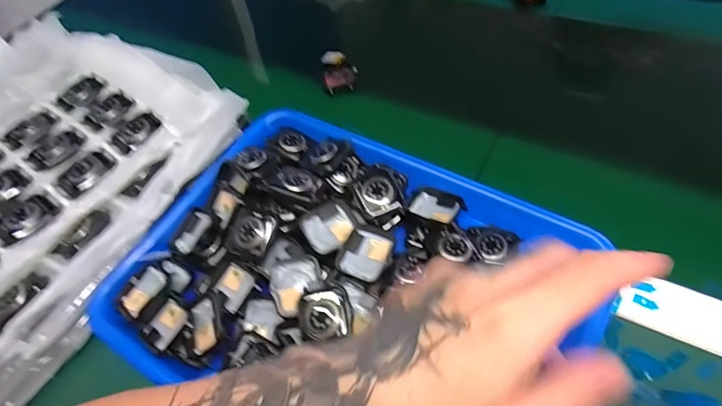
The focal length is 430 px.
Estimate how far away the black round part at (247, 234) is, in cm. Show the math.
Edges: (265, 214), (243, 257)
Actual size ≈ 3.8 cm
Size in pixels = √((265 - 243)² + (257 - 214)²) = 48 px
Depth = focal length · actual size / size in pixels = 430 · 3.8 / 48 = 34.0 cm
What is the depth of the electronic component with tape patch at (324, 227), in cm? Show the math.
Edges: (307, 241), (351, 214)
Actual size ≈ 4.2 cm
Size in pixels = √((351 - 307)² + (241 - 214)²) = 52 px
Depth = focal length · actual size / size in pixels = 430 · 4.2 / 52 = 34.7 cm
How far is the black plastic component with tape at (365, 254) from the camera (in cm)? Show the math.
Edges: (376, 227), (354, 277)
Actual size ≈ 4.2 cm
Size in pixels = √((376 - 354)² + (277 - 227)²) = 55 px
Depth = focal length · actual size / size in pixels = 430 · 4.2 / 55 = 32.8 cm
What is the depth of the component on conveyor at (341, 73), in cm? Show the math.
Edges: (331, 50), (331, 96)
Actual size ≈ 5.1 cm
Size in pixels = 96 - 50 = 46 px
Depth = focal length · actual size / size in pixels = 430 · 5.1 / 46 = 47.7 cm
